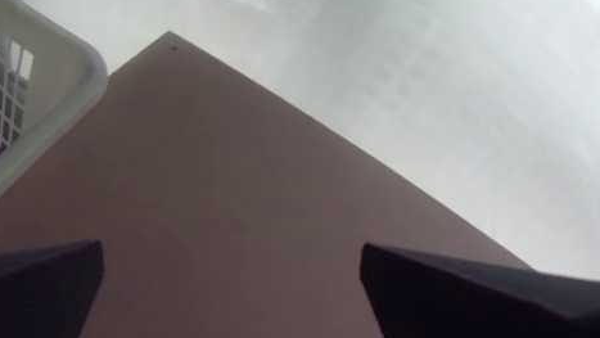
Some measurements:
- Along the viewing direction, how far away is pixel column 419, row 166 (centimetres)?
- 66.3 centimetres
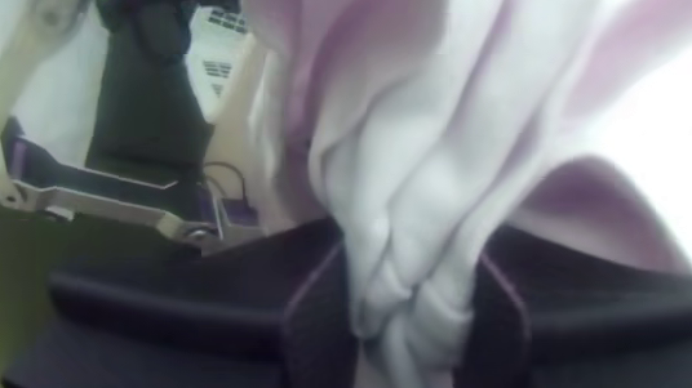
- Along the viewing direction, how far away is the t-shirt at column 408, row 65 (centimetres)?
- 7.7 centimetres
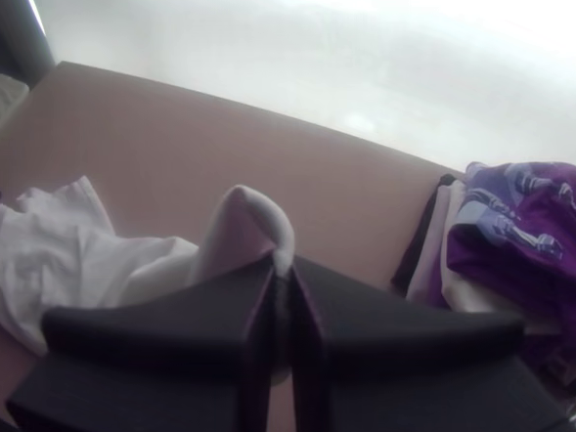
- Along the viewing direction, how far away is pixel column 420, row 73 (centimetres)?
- 47.5 centimetres
